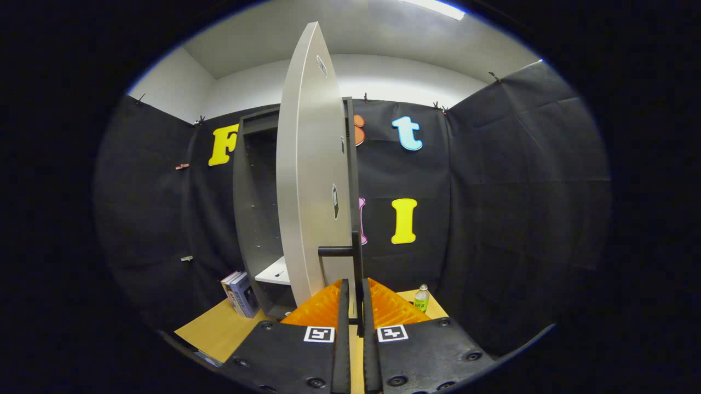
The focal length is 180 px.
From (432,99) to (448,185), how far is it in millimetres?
784

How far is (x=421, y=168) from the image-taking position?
103.9 cm

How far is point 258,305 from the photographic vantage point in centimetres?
64.8

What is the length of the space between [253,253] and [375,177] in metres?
0.779

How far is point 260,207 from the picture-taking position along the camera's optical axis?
60.5cm

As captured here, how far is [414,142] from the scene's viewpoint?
101.7cm

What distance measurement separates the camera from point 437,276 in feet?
3.512

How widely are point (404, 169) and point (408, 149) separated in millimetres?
153

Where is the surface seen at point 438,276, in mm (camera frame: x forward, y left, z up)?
(1071, -592, -586)

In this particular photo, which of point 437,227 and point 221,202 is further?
point 437,227

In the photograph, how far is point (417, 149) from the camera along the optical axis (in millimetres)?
1023

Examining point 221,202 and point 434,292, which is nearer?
point 221,202

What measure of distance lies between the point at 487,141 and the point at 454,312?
1.275 metres

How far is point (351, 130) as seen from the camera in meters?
0.439

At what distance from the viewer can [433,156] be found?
1.042 metres

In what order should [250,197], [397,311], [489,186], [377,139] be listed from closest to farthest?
[397,311] < [250,197] < [489,186] < [377,139]

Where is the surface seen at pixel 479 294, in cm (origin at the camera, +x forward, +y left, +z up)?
(73.4, -73.6, -61.3)
